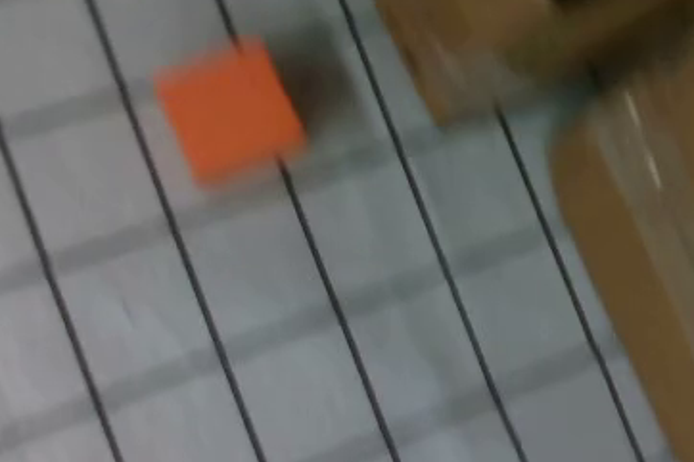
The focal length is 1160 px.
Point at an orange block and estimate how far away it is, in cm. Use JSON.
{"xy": [227, 106], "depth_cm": 36.6}
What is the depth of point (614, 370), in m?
0.407
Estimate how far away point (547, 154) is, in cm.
41.5
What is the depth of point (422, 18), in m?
0.321
